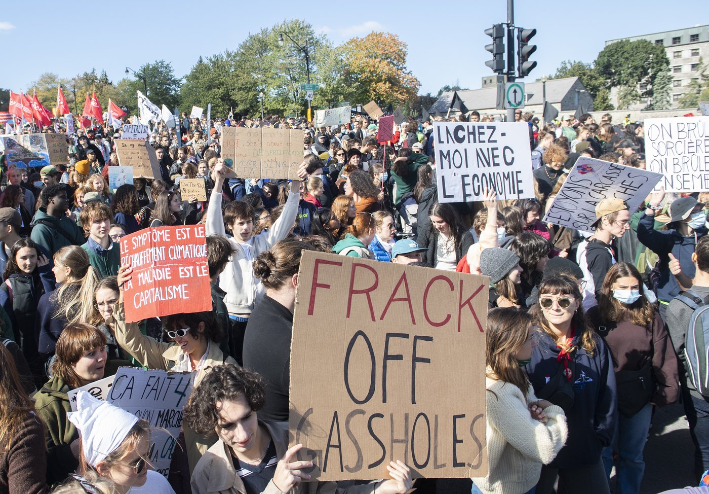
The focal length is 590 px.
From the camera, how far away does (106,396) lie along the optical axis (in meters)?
2.86

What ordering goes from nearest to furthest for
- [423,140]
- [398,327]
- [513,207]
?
[398,327] < [513,207] < [423,140]

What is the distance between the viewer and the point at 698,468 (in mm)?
3963

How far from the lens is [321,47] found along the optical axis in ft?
208

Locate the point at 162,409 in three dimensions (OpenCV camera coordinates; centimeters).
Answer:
(-92, 78, 284)

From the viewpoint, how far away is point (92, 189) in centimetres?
849

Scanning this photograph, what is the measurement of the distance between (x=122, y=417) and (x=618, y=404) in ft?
10.0

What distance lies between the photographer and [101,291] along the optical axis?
3.87 meters

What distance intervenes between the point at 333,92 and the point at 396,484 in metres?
55.7

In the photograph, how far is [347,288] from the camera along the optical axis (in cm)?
225

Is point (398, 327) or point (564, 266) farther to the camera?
point (564, 266)

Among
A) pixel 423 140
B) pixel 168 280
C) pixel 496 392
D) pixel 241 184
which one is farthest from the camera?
pixel 423 140

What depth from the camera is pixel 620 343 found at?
3.95m

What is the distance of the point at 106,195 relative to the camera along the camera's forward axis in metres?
8.72

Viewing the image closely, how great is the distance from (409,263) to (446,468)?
2503 millimetres

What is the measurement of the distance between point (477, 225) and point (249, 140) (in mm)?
2718

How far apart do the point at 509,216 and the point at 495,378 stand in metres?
3.13

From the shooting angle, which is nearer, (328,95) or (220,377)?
(220,377)

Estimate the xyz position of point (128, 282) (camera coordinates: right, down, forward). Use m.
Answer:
(-1.32, 0.21, 3.47)

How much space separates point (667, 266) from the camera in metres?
5.72

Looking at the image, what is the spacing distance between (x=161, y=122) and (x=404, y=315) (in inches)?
1190

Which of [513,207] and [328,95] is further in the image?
[328,95]

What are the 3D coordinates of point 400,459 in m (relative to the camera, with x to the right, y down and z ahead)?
(0.18, 0.81, 2.27)
